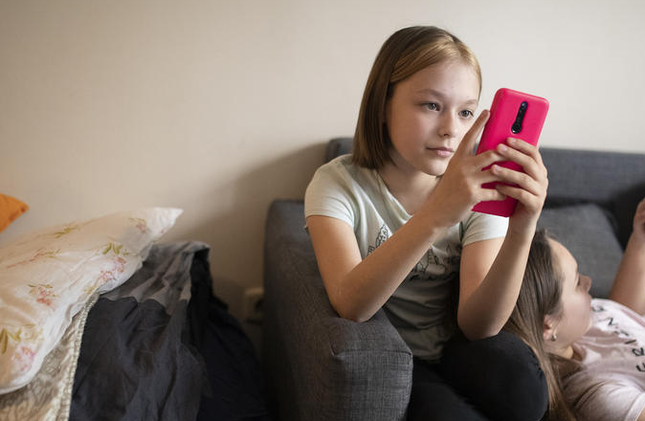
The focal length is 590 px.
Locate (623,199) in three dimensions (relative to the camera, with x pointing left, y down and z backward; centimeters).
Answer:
(-90, -3, -170)

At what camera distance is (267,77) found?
170 cm

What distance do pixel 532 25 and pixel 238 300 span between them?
1218 millimetres

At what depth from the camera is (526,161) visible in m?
0.83

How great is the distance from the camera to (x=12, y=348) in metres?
0.84

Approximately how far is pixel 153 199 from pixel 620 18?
1.50 meters

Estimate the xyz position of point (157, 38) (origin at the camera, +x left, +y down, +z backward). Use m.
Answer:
(0.44, -0.46, -1.66)

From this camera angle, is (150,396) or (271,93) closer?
(150,396)

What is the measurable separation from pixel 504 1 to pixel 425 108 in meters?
0.91

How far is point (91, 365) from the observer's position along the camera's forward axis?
922 millimetres

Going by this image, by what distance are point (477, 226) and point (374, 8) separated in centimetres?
87

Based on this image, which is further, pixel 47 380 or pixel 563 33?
pixel 563 33

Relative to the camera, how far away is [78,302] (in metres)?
1.04

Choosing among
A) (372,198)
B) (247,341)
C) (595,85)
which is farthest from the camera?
(595,85)

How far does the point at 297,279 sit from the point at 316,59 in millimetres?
815

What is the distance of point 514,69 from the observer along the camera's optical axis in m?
1.76

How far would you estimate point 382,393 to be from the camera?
2.69ft

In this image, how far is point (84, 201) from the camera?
172 cm

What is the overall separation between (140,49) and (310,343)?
108cm

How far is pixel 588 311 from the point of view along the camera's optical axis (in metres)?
1.15

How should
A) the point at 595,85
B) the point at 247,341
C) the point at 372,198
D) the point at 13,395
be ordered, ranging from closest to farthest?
the point at 13,395 → the point at 372,198 → the point at 247,341 → the point at 595,85

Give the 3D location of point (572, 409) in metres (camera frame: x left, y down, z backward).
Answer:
(-0.45, 0.36, -1.01)

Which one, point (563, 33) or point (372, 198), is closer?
point (372, 198)
